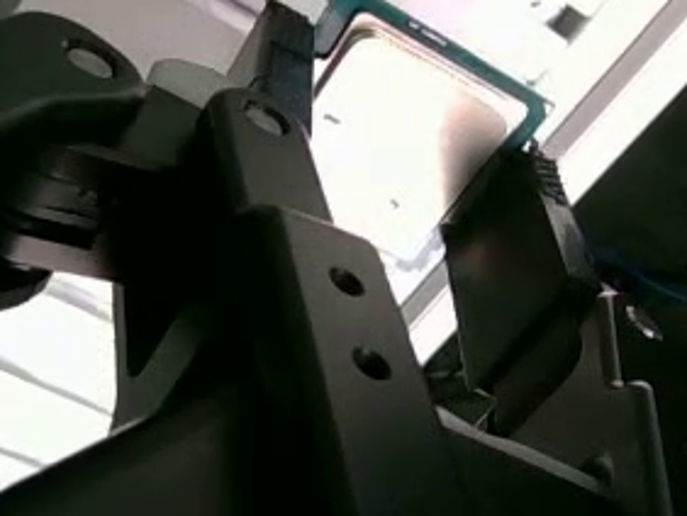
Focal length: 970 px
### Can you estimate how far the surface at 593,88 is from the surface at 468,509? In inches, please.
Approx. 8.8 in

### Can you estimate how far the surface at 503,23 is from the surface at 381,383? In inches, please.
Approx. 8.0 in

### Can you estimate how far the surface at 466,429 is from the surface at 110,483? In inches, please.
Approx. 1.5 in

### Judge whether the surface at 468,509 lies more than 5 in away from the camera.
No

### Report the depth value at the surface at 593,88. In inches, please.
Approx. 11.0 in

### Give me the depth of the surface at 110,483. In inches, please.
Approx. 2.7 in

